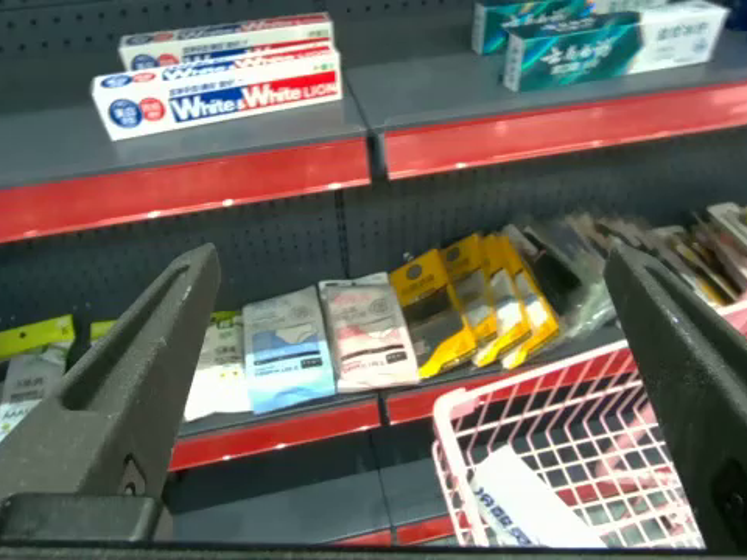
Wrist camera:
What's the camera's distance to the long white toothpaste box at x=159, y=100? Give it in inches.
17.1 in
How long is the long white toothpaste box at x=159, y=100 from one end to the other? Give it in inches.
8.3 in
